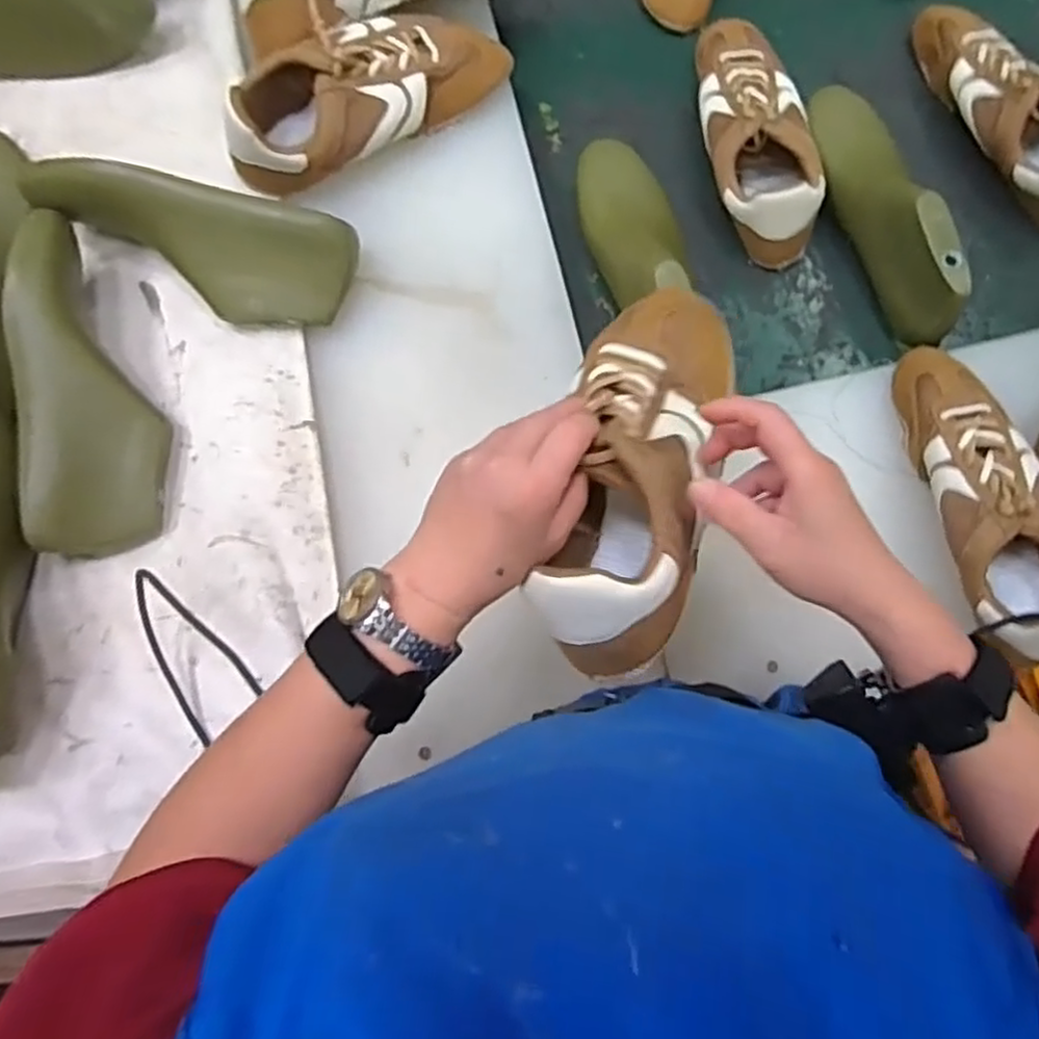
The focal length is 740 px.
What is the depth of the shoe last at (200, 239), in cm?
61.0
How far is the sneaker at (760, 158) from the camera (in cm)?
69.7
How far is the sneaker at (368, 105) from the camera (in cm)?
63.8
